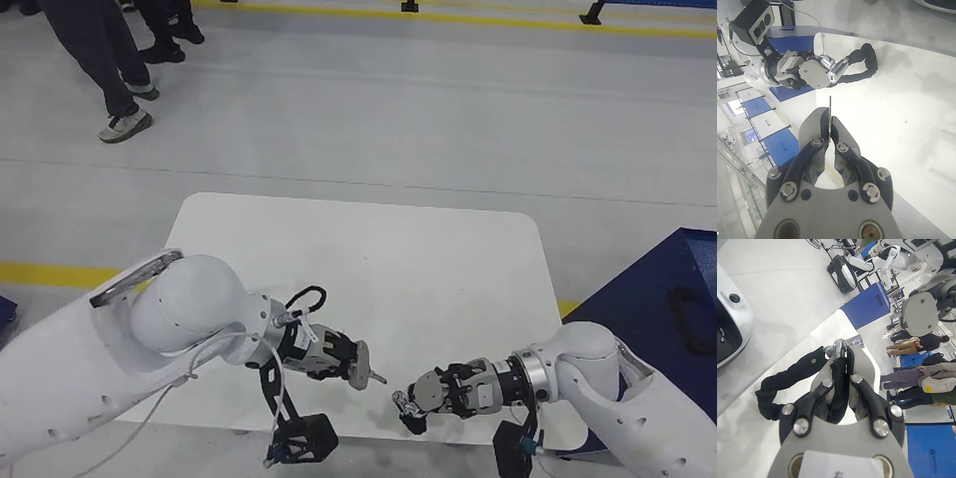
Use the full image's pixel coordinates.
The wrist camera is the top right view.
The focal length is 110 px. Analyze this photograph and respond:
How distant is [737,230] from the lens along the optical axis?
3349 millimetres

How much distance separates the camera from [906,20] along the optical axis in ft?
2.326

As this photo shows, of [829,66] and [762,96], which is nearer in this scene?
[829,66]

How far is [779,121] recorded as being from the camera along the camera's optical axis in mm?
4296

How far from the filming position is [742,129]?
529.6 cm

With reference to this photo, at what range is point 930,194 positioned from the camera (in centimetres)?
42.1

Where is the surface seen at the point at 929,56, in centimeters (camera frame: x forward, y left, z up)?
(26.6, -22.8, 15.3)

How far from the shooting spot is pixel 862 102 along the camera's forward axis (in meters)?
0.481

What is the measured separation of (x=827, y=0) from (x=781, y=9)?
0.962 m

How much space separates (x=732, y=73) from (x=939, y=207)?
7986mm

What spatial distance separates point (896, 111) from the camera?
392 mm

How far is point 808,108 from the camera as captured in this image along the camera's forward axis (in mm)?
2395

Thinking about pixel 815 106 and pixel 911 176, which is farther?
pixel 815 106

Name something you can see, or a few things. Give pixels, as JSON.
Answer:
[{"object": "thin metal key", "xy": [830, 109]}]

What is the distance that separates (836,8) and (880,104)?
117.5 cm

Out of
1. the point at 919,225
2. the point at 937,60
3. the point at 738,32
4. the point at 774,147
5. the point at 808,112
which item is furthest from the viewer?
the point at 774,147

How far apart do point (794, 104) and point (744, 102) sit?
363.0cm

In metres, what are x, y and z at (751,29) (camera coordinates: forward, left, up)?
(0.142, 0.123, 0.130)
